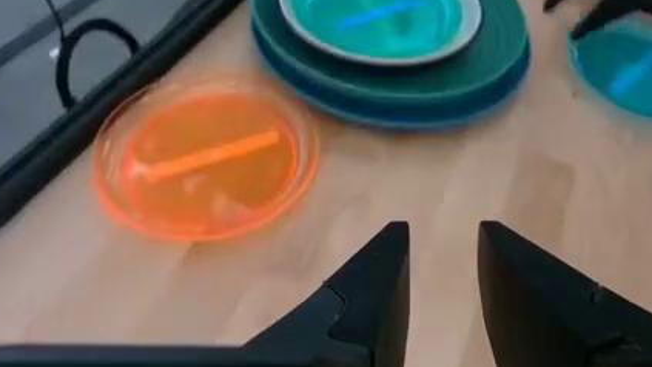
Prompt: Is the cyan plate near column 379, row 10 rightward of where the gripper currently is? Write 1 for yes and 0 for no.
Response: 0

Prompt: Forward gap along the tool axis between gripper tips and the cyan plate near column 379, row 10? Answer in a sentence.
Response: Projected onto the approach axis, the distance from the fingertips to the cyan plate near column 379, row 10 comes to 0.401m.

